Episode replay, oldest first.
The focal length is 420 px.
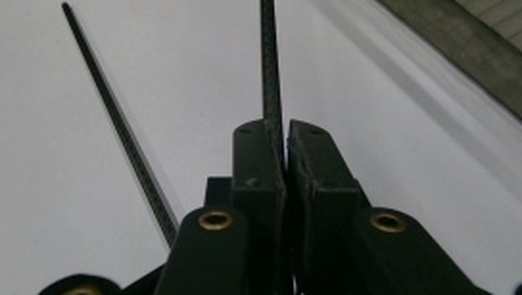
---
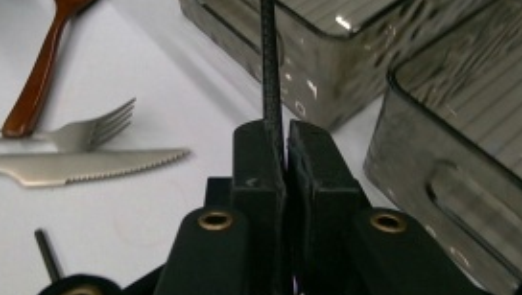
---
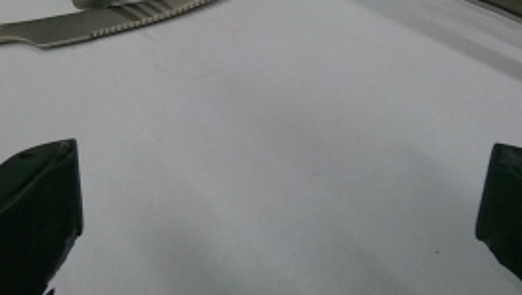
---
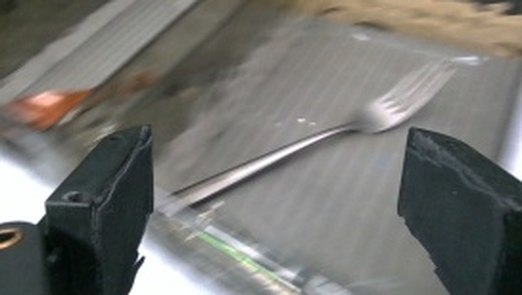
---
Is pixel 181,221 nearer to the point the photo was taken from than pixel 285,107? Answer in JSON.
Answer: {"estimate": true}
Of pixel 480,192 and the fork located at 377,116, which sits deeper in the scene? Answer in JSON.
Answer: {"estimate": "fork located at 377,116"}
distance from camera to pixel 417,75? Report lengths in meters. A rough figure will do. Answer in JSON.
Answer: {"estimate_m": 0.30}
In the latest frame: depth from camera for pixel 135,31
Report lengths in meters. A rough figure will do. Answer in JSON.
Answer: {"estimate_m": 0.37}
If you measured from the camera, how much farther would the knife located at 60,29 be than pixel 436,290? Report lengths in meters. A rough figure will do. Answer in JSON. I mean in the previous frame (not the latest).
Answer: {"estimate_m": 0.07}
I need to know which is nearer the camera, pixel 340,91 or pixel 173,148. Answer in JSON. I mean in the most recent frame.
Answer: {"estimate": "pixel 173,148"}
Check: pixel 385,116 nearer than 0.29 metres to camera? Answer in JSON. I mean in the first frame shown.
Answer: {"estimate": true}
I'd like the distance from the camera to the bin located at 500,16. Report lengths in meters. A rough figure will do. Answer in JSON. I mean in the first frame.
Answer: {"estimate_m": 0.23}
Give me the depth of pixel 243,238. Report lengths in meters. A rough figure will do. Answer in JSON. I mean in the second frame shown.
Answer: {"estimate_m": 0.07}
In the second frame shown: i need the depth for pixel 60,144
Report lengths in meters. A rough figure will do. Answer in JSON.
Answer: {"estimate_m": 0.24}
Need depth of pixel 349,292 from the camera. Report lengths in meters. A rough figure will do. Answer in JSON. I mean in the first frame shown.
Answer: {"estimate_m": 0.08}
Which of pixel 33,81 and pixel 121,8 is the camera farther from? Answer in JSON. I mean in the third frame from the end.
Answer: {"estimate": "pixel 121,8"}
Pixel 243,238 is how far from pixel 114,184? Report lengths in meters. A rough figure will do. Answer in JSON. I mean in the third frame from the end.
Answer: {"estimate_m": 0.18}
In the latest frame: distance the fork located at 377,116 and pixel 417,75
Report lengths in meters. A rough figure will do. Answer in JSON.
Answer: {"estimate_m": 0.05}
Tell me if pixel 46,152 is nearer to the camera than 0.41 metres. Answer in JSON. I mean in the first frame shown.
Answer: {"estimate": true}
